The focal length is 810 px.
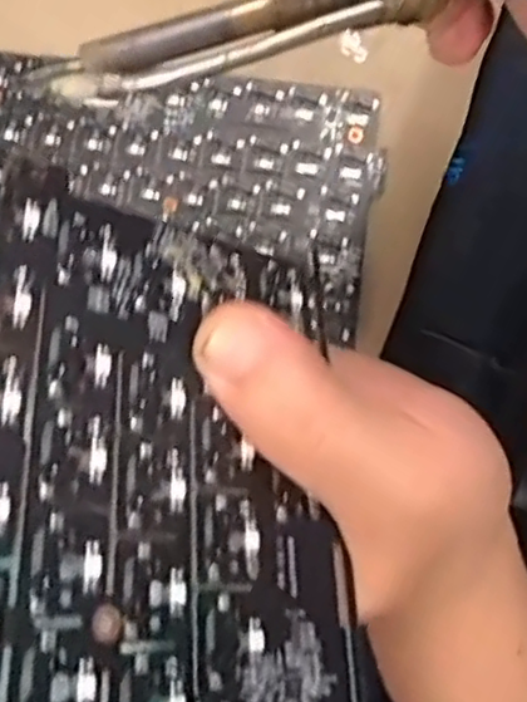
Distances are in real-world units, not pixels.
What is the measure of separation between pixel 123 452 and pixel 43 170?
6.2cm

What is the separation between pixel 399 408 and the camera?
0.201 m

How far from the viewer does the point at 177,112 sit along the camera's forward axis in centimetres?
34.3

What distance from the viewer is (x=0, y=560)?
0.153m

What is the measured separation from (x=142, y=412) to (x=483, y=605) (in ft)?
0.423

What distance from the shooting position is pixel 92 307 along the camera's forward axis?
0.577ft

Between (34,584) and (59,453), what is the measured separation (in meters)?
0.023

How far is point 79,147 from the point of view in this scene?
345mm

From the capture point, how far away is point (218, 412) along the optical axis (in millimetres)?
192

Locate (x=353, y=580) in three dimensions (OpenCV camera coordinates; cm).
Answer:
(2.1, 5.0, 20.1)

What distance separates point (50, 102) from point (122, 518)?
23.7cm

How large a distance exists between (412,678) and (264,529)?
0.348 ft

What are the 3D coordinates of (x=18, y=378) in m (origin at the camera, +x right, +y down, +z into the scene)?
(-0.047, 0.004, 0.161)

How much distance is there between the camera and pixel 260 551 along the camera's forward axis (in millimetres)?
189

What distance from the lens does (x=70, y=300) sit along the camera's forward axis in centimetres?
17.3

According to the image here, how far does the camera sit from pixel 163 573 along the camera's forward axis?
0.173 meters

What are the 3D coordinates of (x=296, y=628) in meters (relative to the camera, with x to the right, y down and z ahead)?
(0.007, 0.057, 0.190)
